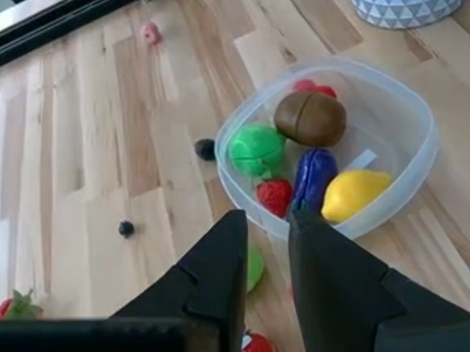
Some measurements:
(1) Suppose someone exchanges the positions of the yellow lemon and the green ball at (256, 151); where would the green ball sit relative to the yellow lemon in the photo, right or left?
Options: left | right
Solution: right
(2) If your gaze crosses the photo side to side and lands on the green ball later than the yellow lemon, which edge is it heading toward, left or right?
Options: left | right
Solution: left
